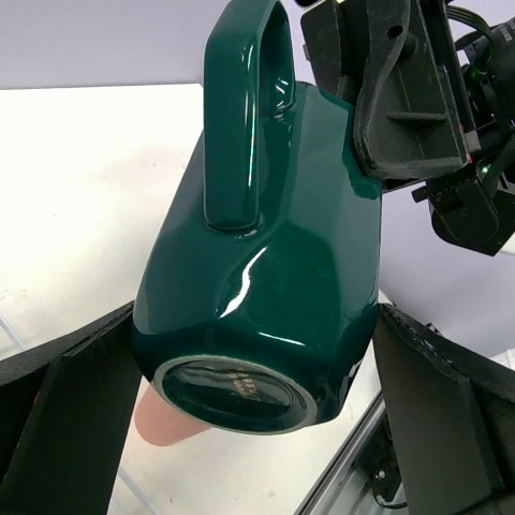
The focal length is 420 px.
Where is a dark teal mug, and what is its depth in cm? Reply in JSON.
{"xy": [254, 306], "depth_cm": 10.3}
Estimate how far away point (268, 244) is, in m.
0.110
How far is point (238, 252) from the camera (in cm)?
10.8
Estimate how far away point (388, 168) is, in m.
0.152
